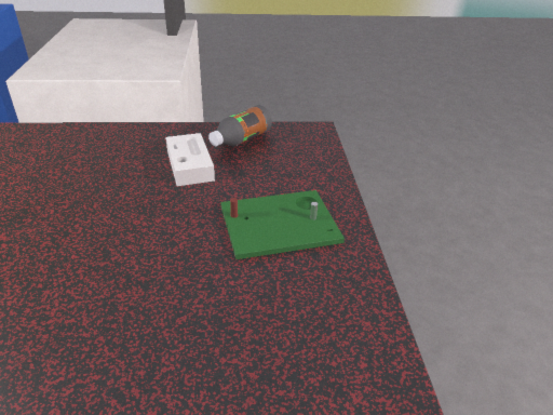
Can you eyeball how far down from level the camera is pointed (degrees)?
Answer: 36 deg
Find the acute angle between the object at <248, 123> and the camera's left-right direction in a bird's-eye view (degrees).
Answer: 48 deg
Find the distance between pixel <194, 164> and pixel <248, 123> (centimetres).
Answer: 17.9 cm
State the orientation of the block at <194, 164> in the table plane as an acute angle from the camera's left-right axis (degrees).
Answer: 72 deg
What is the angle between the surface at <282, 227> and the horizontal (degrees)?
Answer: 0 deg
